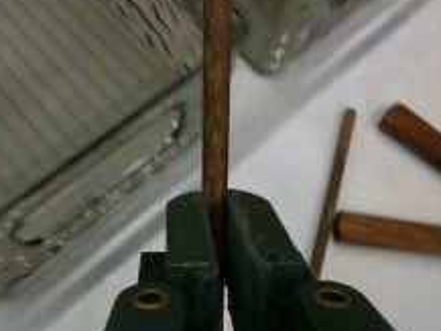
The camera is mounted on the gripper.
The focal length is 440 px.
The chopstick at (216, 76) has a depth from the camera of 0.084 m.
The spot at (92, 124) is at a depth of 0.227 m.
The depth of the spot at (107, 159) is 0.159 m.
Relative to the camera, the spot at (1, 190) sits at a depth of 0.209 m.
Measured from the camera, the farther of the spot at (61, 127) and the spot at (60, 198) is the spot at (61, 127).
